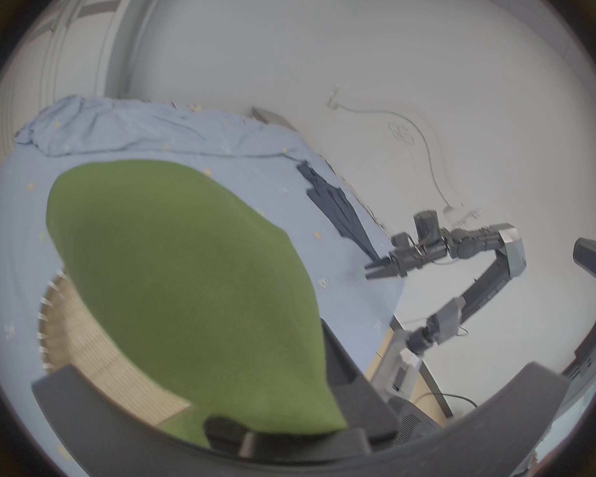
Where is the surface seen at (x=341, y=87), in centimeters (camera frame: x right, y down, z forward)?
(35.9, -126.2, 106.0)

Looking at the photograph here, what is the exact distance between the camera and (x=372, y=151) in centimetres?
105.2

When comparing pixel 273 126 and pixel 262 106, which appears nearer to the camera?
pixel 273 126

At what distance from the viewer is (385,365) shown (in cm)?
40.0

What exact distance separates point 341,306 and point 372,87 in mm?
1464

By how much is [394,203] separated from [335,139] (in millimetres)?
699

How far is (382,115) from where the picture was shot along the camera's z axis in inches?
36.50

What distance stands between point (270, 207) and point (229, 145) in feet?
1.14

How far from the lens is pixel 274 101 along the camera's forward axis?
1425 mm

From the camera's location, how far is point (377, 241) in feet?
3.01

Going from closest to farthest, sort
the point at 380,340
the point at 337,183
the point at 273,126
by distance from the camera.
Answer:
1. the point at 380,340
2. the point at 273,126
3. the point at 337,183

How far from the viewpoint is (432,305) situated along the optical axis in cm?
99.4

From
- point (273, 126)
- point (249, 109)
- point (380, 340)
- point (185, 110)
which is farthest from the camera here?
point (249, 109)

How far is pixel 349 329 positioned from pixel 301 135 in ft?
5.19

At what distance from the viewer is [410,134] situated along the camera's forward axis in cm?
84.2

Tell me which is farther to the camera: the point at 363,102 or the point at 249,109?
the point at 249,109

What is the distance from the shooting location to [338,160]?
1246mm

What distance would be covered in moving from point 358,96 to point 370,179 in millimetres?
689

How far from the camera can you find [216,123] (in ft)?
2.07

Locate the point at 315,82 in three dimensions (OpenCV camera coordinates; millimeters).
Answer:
(164, -1461, 1195)

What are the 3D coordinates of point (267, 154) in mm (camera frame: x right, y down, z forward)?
(-158, -431, 790)

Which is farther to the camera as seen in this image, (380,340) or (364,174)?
(364,174)

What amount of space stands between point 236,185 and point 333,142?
1.05m
